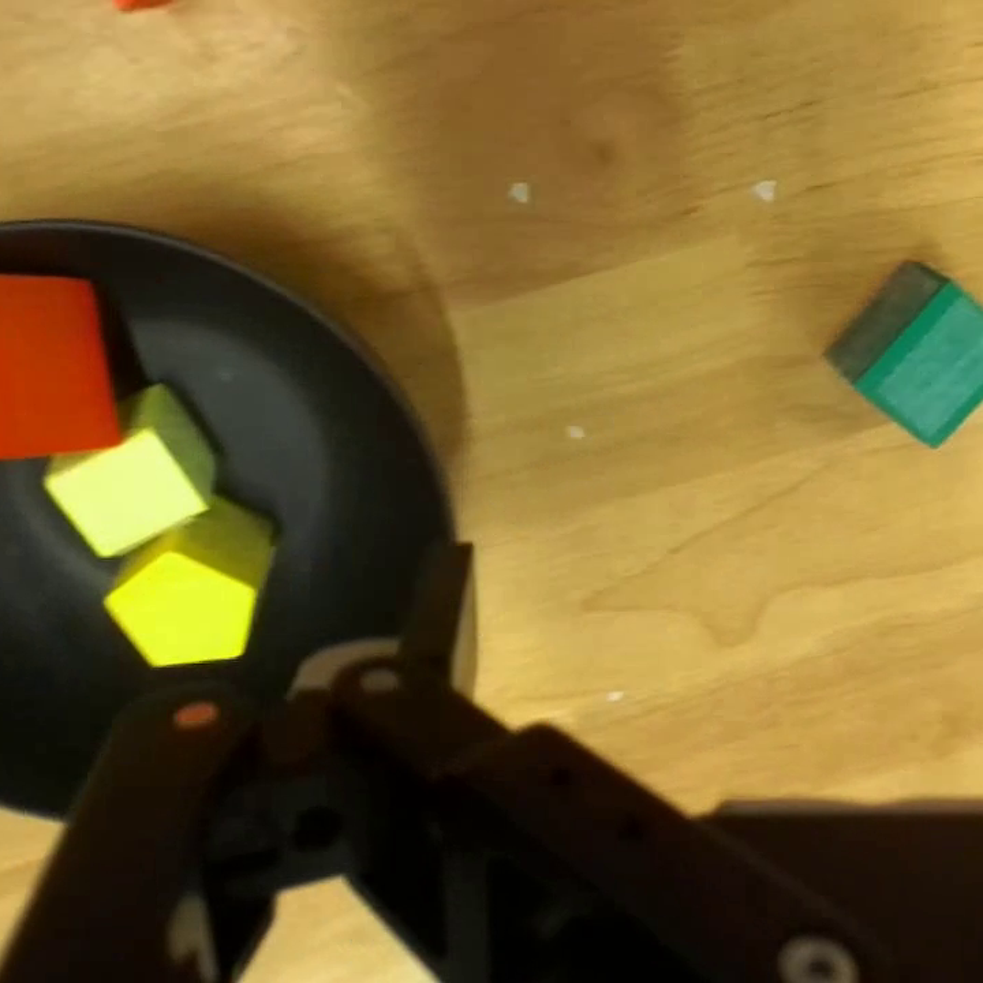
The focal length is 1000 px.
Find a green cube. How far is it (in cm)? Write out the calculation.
Position in the image: (926, 352)
Opposite edges: (869, 305), (980, 401)
Apparent span = √((980 − 869)² + (401 − 305)²) = 147 px
Real span ≈ 4.4 cm
Distance = focal length × real span ÷ apparent span = 1000 × 4.4 ÷ 147 = 29.9 cm
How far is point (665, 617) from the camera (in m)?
0.359
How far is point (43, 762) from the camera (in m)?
0.288
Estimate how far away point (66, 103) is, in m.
0.264
